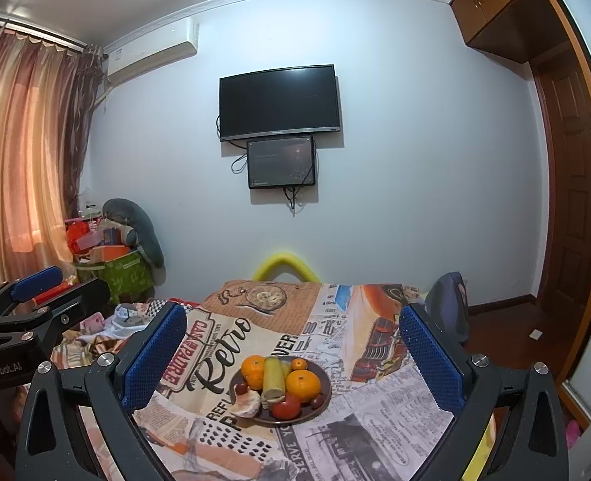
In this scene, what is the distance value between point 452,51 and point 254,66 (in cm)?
143.1

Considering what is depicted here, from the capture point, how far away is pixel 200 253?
5.404 feet

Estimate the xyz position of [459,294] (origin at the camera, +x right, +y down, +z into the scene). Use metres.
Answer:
(0.995, 0.332, 1.299)

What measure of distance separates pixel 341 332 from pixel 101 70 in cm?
268.6

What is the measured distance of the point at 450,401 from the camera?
0.066 m

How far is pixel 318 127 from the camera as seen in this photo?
1.353 metres

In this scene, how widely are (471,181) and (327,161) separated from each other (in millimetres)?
989

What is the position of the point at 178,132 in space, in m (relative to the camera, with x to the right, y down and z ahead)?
(-0.802, -0.738, 1.509)

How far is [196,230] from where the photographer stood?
162.0 centimetres

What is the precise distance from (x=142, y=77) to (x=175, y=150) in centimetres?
78.2

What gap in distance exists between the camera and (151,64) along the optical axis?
137.2cm

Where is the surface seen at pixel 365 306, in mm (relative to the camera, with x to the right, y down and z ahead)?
(202, 192, 704)

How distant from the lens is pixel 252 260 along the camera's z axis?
1621mm

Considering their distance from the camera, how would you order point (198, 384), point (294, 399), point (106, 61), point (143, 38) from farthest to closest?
point (106, 61), point (143, 38), point (198, 384), point (294, 399)

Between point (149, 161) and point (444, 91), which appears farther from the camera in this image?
point (149, 161)

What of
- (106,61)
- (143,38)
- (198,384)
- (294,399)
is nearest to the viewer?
(294,399)

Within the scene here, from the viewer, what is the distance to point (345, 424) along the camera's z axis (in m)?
0.344

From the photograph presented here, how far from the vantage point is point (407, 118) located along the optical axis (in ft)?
4.411

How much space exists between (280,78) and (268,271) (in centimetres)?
119.6

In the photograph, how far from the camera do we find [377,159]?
142.1 cm

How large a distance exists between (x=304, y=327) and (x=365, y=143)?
1.165 metres

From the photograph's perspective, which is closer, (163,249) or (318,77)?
(318,77)

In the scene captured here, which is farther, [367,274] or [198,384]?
[367,274]
